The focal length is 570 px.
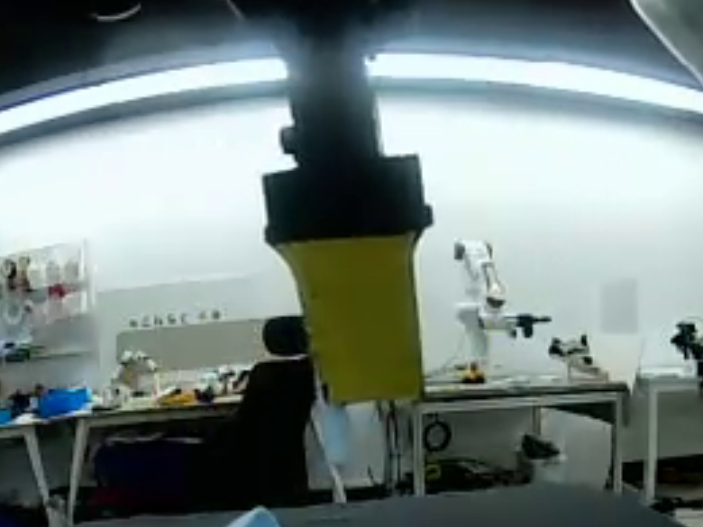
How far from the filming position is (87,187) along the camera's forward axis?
10.458 feet

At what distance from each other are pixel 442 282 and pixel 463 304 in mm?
382

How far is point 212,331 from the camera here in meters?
3.044

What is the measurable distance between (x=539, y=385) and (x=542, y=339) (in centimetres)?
61.6

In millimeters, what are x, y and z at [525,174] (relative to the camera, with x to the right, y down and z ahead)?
(1015, -575, 3297)

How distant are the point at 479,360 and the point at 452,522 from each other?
226.6 centimetres

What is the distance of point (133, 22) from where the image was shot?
269.5 cm

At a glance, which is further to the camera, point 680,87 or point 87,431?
point 680,87

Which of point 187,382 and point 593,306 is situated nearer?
point 187,382

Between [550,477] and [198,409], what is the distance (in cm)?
180.9

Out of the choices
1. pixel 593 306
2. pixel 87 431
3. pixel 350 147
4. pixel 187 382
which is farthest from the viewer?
pixel 593 306

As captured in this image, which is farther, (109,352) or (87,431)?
(109,352)

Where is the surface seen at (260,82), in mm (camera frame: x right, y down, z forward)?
(-520, -1110, 3283)

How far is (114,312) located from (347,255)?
10.644ft

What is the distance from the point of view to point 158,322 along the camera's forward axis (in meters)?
3.050

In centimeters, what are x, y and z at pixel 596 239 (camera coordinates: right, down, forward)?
(144.9, -21.8, 324.0)

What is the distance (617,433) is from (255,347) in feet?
6.202

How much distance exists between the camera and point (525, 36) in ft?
9.948

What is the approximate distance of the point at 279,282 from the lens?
312.3cm

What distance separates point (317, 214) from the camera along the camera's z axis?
9.7 centimetres

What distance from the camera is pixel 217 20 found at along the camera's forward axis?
2.803 meters

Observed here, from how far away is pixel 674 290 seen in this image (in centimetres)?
320.8

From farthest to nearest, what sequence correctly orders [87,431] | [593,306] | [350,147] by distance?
[593,306] > [87,431] > [350,147]
